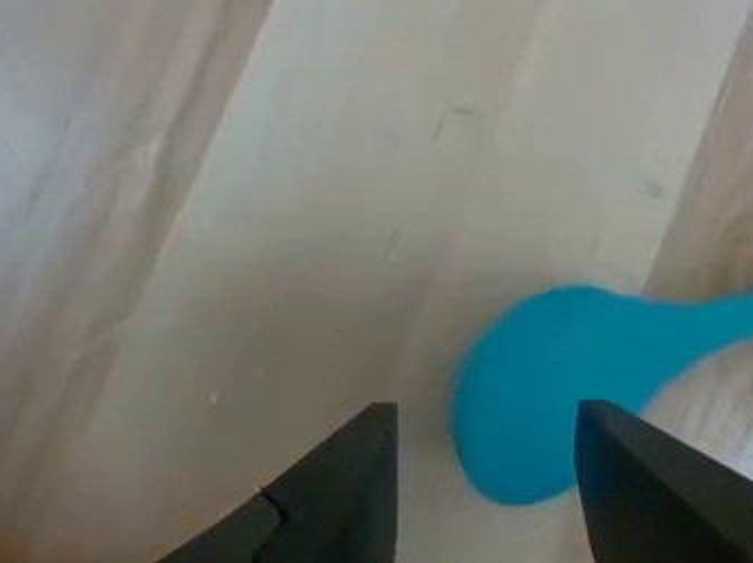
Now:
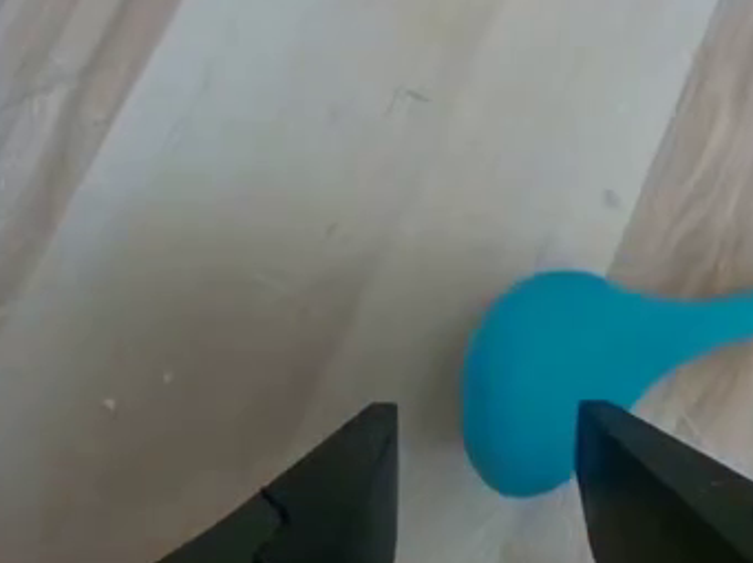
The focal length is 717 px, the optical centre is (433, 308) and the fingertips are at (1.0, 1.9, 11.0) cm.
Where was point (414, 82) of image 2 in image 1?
[461, 101]
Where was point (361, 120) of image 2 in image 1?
[413, 140]
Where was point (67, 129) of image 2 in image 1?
[165, 171]
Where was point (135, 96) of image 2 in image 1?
[219, 137]
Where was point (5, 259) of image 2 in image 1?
[124, 282]
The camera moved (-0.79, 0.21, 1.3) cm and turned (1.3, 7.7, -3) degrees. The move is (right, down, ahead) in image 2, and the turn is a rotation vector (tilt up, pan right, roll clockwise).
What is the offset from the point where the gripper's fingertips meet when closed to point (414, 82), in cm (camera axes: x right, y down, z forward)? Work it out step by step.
Same point in image 1: (461, 101)
Lens distortion: small
With the camera's turn undone = (461, 101) rotated by (-1.3, -7.7, 3) degrees = (375, 117)
Parallax in x = 375 - 414 = -39 px
Pixels from centre = 375 - 433 = -58 px
Depth = (focal length * move right - pixels from centre * move ahead) / parallax = (717 * (-0.79) - (-58) * 1.3) / (-39) = (-566.43 - (-75.4)) / (-39) = -491.03 / (-39) = 12.6 cm
Right of the camera = (x - centre x) * depth / focal length = (414 - 433) * 12.6 / 717 = -0.3 cm
Down from the camera = (y - centre y) * depth / focal length = (82 - 308) * 12.6 / 717 = -4.0 cm
Offset = (right, down, depth) - fingertips = (-0.3, -4.0, 12.6) - (1.0, 1.9, 11.0) = (-1.3, -5.9, 1.6) cm
Is that point where the fingertips would close? no
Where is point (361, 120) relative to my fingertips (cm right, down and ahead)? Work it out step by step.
Same point in image 1: (413, 140)
Lens distortion: small
With the camera's turn undone = (413, 140) rotated by (-1.3, -7.7, 3) degrees = (325, 152)
Parallax in x = 325 - 361 = -36 px
Pixels from centre = 325 - 433 = -108 px
Depth = (focal length * move right - pixels from centre * move ahead) / parallax = (717 * (-0.79) - (-108) * 1.3) / (-36) = (-566.43 - (-140.4)) / (-36) = -426.03 / (-36) = 11.8 cm
Right of the camera = (x - centre x) * depth / focal length = (361 - 433) * 11.8 / 717 = -1.2 cm
Down from the camera = (y - centre y) * depth / focal length = (120 - 308) * 11.8 / 717 = -3.1 cm
Offset = (right, down, depth) - fingertips = (-1.2, -3.1, 11.8) - (1.0, 1.9, 11.0) = (-2.2, -5.0, 0.8) cm
Is that point where the fingertips would close? no
